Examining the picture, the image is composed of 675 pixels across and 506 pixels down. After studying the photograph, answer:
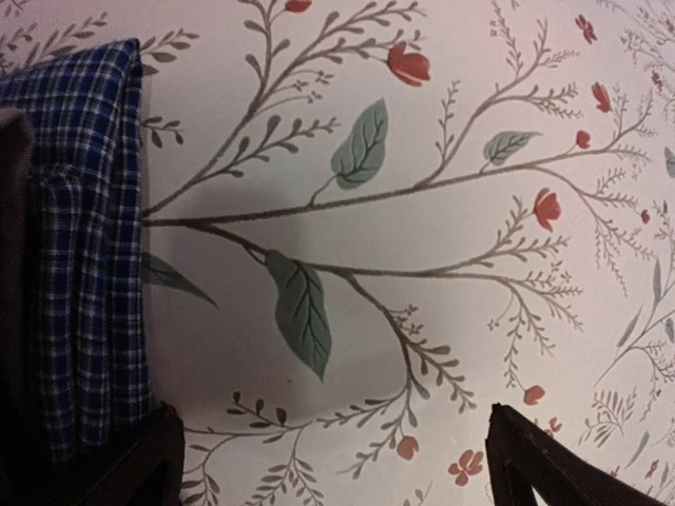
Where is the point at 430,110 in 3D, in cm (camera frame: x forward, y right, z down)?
(11.0, 3.2, -4.6)

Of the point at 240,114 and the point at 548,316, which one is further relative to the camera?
the point at 548,316

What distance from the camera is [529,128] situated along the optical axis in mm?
119

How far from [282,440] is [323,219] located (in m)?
0.07

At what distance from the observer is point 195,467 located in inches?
3.80

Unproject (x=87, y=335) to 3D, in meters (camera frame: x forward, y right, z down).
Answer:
(0.073, -0.062, 0.022)

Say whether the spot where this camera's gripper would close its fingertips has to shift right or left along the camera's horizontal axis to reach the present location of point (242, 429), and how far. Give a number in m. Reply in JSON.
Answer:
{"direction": "left", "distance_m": 0.029}

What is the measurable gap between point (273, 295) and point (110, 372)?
0.170 feet

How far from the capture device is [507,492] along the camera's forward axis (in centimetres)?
7.4

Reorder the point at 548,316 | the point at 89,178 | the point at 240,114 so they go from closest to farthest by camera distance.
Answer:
the point at 89,178 < the point at 240,114 < the point at 548,316

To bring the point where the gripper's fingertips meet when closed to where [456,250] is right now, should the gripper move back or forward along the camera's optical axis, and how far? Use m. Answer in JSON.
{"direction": "forward", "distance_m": 0.019}

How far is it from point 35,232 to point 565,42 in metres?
0.21

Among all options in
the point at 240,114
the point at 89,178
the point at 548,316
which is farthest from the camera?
the point at 548,316

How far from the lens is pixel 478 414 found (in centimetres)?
11.6

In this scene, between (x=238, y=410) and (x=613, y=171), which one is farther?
(x=613, y=171)

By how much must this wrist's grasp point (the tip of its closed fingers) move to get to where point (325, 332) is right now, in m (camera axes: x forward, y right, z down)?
(0.011, -0.003, -0.027)

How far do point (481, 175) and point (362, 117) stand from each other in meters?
0.04

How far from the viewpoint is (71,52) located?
86mm

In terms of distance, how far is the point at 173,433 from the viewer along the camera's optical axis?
87mm

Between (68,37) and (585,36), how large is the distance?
0.739ft

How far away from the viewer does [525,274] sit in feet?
0.39

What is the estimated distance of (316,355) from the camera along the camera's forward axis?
10.4cm

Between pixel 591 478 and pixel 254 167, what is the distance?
0.12m

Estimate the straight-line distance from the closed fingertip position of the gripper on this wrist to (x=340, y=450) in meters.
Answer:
0.02

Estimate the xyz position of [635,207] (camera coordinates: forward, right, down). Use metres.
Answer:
(0.134, 0.150, -0.020)

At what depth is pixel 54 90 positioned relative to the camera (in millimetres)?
70
